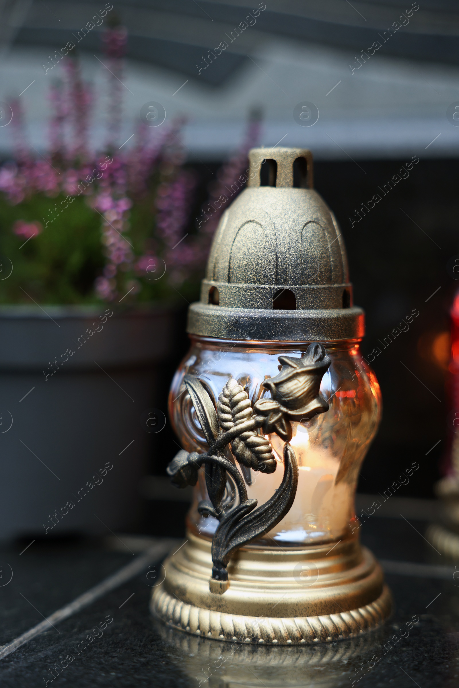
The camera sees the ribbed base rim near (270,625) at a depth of 47.0 cm.
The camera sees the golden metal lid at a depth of 47.6 cm.
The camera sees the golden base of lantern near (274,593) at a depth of 47.2 cm.
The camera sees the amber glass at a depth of 47.6 cm.
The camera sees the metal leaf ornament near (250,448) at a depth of 46.7 cm.
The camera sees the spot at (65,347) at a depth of 58.8 cm.
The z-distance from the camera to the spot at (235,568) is 47.9 cm.
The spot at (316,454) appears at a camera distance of 47.8 cm.
